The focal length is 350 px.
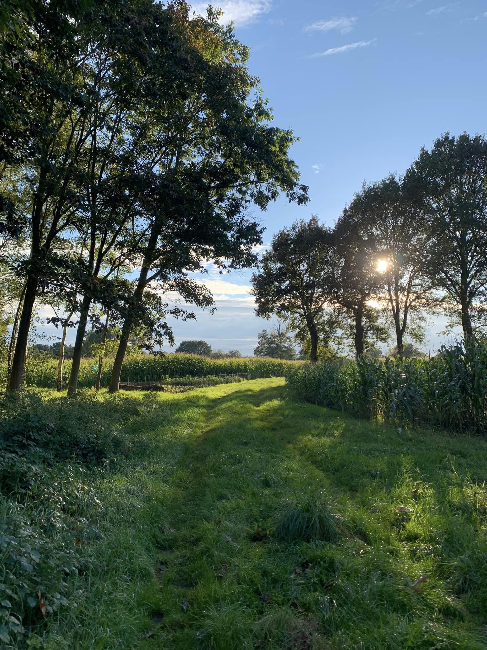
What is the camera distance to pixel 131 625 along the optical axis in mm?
3020

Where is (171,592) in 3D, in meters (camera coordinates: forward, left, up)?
(3.62, 0.74, -2.72)

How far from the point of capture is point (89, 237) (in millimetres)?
14180

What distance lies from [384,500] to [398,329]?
22.2m

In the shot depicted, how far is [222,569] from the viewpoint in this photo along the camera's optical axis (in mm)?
3836

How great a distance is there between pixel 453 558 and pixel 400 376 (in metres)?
7.75

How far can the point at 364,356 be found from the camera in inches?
537

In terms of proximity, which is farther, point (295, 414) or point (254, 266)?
point (254, 266)

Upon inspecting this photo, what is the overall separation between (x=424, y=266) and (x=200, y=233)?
17.0 metres

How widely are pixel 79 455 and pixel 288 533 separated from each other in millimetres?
3970

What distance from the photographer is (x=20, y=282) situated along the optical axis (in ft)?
45.4

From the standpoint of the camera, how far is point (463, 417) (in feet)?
30.7

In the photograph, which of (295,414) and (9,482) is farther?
(295,414)

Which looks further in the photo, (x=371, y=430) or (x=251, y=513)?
(x=371, y=430)

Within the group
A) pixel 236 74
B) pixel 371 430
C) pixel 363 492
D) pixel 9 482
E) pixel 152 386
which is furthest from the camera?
pixel 152 386

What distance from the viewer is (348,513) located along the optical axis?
4.66 m

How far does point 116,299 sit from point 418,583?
9.69 meters

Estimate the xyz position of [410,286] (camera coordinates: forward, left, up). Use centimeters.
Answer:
(2492, -1176, 269)

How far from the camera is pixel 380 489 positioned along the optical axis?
18.1 ft

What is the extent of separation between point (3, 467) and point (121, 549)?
5.93ft

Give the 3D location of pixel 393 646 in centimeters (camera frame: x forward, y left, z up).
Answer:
(267, -113, -241)

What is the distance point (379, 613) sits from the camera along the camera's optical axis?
2.99 meters

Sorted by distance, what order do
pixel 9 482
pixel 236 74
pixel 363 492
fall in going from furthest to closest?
1. pixel 236 74
2. pixel 363 492
3. pixel 9 482
